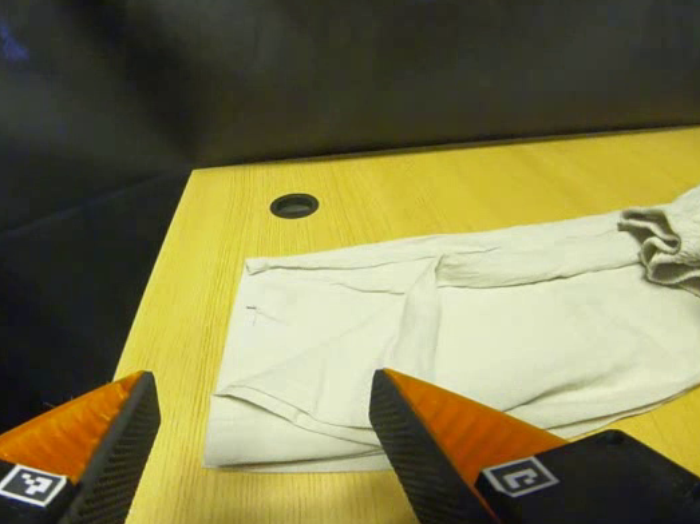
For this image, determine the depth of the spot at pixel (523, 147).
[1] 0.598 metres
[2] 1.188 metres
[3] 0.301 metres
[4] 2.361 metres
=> 1
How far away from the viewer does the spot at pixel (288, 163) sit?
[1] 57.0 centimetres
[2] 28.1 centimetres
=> 1
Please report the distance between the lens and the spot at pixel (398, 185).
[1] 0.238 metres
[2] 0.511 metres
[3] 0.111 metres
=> 2
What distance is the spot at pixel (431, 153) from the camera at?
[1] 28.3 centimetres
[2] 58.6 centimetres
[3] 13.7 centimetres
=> 2
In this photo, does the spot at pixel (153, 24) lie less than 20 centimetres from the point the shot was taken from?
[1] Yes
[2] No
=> 2
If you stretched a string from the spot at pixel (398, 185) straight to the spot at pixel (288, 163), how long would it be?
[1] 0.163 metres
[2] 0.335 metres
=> 1
